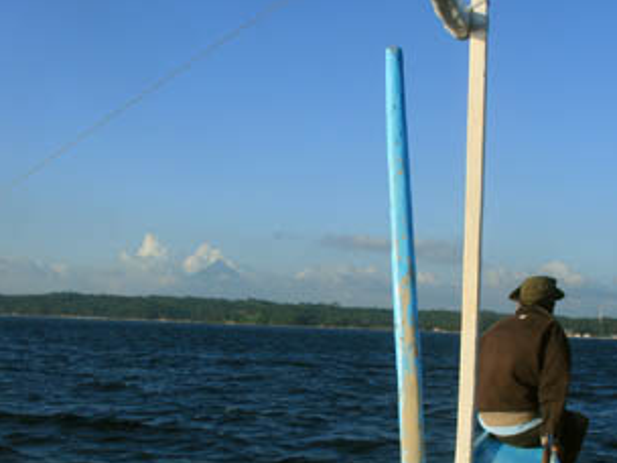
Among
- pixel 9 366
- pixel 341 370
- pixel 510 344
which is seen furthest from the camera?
pixel 341 370

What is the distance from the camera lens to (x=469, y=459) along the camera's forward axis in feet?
13.6

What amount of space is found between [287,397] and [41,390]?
9877 mm

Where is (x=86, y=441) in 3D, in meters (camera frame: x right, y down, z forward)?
(-5.47, 5.26, 18.27)

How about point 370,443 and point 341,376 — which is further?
point 341,376

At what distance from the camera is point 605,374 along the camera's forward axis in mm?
54693

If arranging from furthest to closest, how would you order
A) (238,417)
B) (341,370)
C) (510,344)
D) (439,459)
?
1. (341,370)
2. (238,417)
3. (439,459)
4. (510,344)

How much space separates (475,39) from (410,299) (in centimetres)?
148

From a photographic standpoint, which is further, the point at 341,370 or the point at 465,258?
the point at 341,370

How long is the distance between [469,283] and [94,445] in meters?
15.7

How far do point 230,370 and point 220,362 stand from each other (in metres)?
8.59

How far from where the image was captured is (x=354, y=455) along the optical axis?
17.0 meters

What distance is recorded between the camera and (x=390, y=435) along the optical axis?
20.4 metres

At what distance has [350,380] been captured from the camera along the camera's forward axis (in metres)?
41.8

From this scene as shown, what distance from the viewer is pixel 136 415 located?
2366 centimetres

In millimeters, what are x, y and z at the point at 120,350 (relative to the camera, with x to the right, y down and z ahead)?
(-17296, 11279, 69212)

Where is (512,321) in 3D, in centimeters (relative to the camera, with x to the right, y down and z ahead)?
(193, 86, 677)

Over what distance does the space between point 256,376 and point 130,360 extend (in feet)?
51.5

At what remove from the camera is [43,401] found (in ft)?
87.0

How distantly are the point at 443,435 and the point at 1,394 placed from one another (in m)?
17.1

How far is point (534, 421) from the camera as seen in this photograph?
23.2ft

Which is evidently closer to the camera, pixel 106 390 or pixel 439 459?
pixel 439 459

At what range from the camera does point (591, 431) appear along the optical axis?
22722mm
